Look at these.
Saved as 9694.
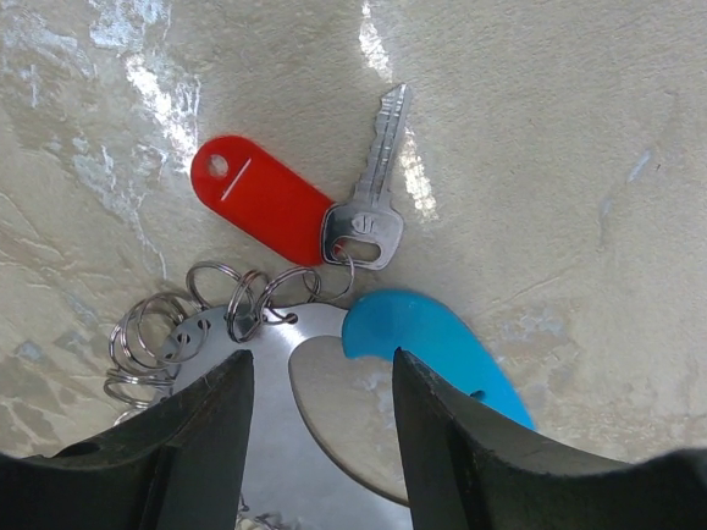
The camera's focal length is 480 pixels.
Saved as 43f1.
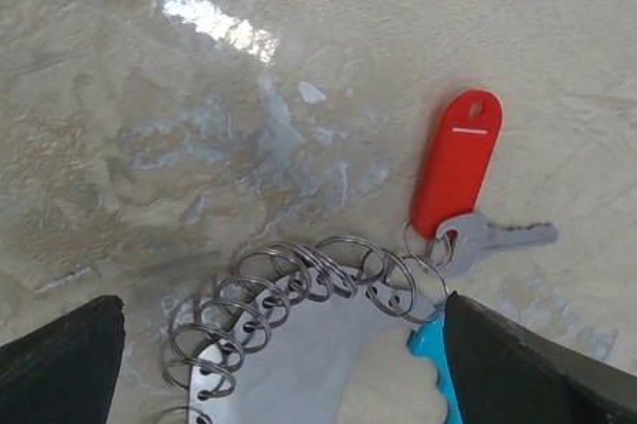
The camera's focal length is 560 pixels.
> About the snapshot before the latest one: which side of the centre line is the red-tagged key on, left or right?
left
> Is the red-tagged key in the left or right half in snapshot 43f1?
right
